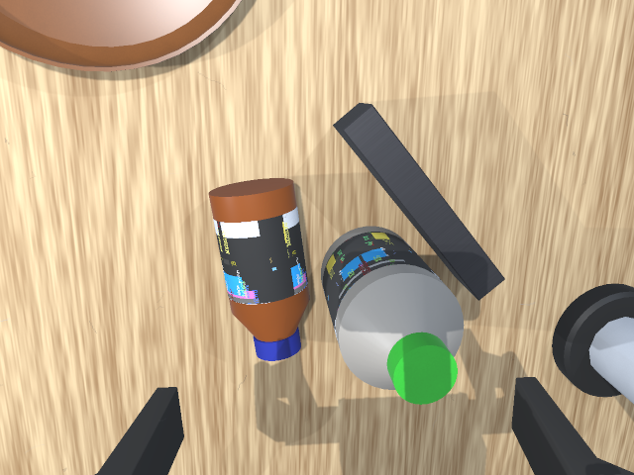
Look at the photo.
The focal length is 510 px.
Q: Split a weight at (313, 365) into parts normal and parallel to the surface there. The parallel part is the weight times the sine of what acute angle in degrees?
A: 0°
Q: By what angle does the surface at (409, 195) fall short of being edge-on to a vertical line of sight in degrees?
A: 90°
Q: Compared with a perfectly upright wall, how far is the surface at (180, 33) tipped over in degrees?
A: 62°
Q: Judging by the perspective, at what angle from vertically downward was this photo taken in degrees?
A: 17°
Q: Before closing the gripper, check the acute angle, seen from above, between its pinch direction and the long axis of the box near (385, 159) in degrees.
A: 52°
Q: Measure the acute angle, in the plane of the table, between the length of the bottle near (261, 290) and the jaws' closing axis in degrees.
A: 85°
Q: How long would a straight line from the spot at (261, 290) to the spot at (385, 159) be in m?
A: 0.105 metres
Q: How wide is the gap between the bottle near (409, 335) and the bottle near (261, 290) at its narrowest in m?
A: 0.010 metres
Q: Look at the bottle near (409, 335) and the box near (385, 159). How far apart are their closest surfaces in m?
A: 0.011 metres
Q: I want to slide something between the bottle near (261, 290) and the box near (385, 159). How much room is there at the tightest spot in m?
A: 0.041 metres
